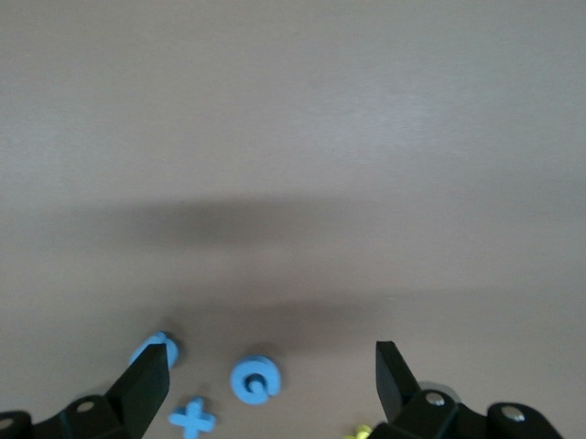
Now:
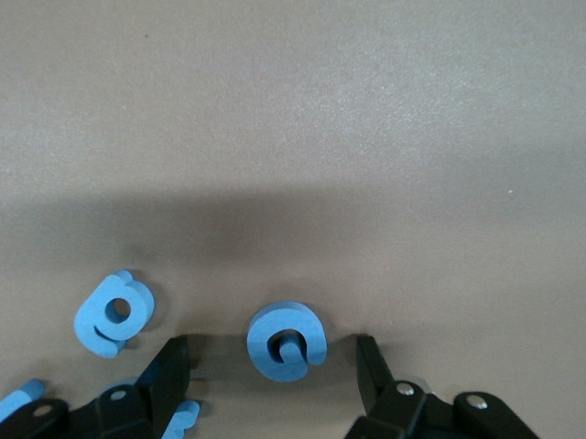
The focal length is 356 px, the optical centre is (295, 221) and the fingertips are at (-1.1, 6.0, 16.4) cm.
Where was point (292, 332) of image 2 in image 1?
[259, 373]
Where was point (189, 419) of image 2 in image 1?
[205, 425]
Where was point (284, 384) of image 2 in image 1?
[255, 405]
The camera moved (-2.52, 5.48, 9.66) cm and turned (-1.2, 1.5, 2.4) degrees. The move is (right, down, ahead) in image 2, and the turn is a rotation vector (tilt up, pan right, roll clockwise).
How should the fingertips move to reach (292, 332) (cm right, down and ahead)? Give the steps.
In image 1: (259, 373)
Lens distortion: small
Corrected for the turn = (259, 373) rotated by (1.2, -1.5, -2.4) degrees = (256, 366)
Shift in x = 256 - 292 = -36 px
Pixels from centre = 256 - 295 = -39 px
Depth = (focal length * move right - pixels from centre * move ahead) / shift = (356 * (-2.52) - (-39) * 9.66) / (-36) = (-897.12 - (-376.74)) / (-36) = -520.38 / (-36) = 14.5 cm
Right of the camera = (x - centre x) * depth / focal length = (292 - 295) * 14.5 / 356 = -0.1 cm
Down from the camera = (y - centre y) * depth / focal length = (332 - 221) * 14.5 / 356 = 4.5 cm
Offset = (right, down, depth) - fingertips = (-0.1, 4.5, 14.5) - (-1.1, 6.0, 16.4) = (1.0, -1.5, -1.9) cm
Would the fingertips close on that exact spot? maybe
